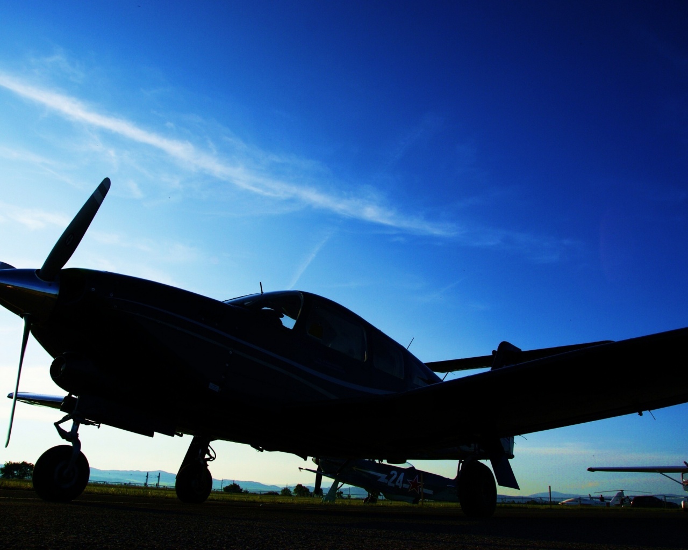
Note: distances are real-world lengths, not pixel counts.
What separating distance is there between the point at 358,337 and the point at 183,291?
2722 mm

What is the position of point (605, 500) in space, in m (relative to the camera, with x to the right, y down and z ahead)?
(31.73, 27.43, 57.97)

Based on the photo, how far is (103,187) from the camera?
5531 millimetres

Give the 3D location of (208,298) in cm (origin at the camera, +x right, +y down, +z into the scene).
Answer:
(-167, 29, 586)

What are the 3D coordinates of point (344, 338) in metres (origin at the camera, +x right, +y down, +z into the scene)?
(0.01, 0.93, 7.05)

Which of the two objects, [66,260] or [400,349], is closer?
[66,260]

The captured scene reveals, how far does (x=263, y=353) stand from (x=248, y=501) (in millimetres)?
9868

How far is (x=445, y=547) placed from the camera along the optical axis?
3.00 m

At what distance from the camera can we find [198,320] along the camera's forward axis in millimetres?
5609

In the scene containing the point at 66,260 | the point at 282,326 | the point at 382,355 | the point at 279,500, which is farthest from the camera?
the point at 279,500

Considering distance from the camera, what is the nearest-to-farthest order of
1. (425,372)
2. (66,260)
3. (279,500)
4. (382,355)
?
(66,260)
(382,355)
(425,372)
(279,500)

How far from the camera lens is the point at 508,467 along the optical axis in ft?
24.6

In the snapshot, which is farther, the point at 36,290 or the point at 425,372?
the point at 425,372

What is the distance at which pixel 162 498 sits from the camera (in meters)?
10.9

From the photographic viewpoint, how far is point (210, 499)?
44.7ft

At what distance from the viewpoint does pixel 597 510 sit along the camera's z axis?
2280 cm

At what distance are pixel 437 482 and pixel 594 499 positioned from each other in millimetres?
37519

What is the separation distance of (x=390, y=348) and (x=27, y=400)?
6.57 metres

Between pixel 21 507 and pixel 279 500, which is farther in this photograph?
pixel 279 500

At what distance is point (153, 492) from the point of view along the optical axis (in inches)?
771

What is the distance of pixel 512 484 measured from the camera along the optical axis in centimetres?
710

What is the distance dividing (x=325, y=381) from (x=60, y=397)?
5361 mm

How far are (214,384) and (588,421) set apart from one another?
5243 millimetres
